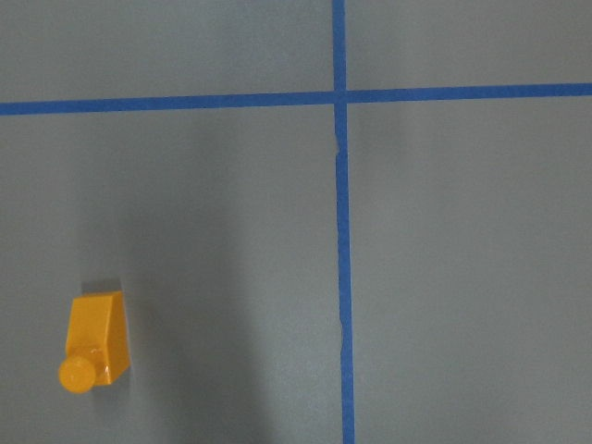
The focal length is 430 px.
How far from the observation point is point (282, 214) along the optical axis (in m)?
0.35

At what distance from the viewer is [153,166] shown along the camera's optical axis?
0.34 meters

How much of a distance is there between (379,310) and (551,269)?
5.71 inches

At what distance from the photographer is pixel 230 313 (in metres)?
0.35

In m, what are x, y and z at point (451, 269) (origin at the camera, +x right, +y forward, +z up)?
(0.126, 0.349, -0.040)

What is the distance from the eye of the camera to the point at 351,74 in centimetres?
34.0

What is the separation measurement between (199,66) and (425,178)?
0.661 ft

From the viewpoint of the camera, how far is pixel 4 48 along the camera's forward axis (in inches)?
13.28

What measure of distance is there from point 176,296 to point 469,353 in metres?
0.25

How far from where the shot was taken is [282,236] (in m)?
0.35

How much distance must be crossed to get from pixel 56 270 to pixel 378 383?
27.9cm

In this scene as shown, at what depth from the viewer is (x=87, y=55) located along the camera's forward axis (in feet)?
1.11

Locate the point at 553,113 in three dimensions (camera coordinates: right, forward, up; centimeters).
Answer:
(20.6, 34.3, 8.6)

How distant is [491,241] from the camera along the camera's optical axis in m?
0.35

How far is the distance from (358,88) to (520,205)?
0.532ft

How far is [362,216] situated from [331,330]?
97 millimetres

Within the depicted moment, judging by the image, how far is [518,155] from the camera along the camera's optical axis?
0.34 metres

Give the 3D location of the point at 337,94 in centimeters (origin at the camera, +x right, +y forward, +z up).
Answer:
(3.2, 34.1, 10.0)
